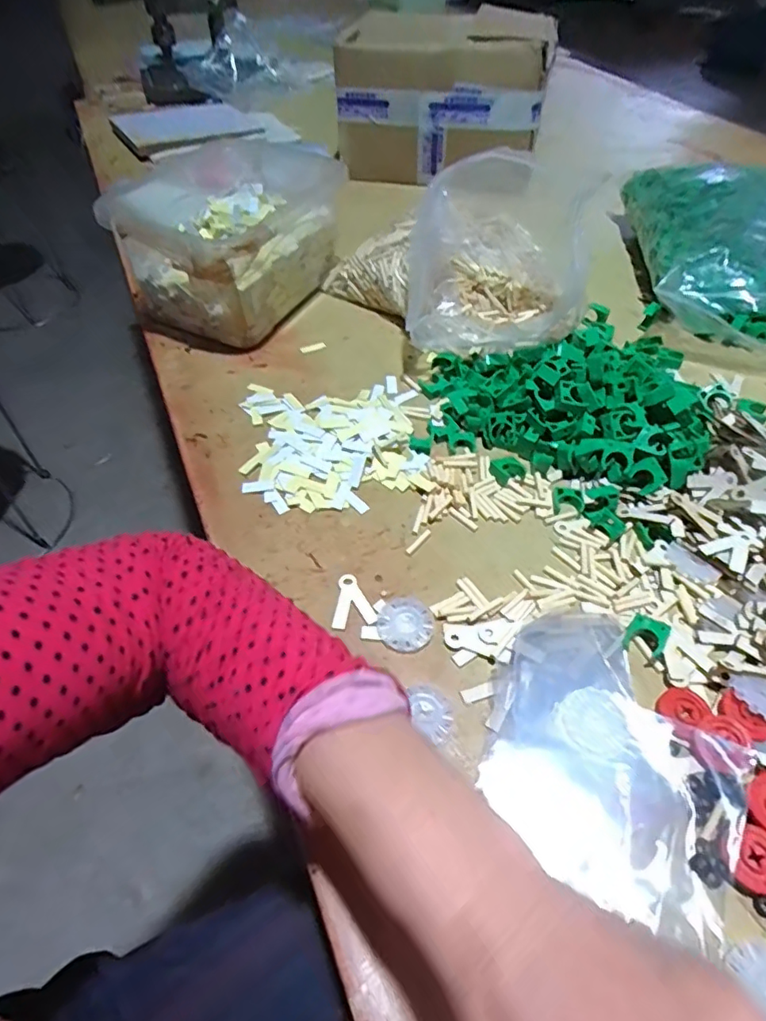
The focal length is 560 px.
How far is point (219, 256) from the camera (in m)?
0.570
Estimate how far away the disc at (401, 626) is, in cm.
39.7
